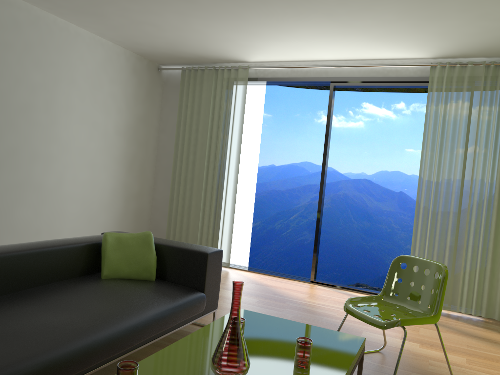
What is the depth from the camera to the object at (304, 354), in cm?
200.0
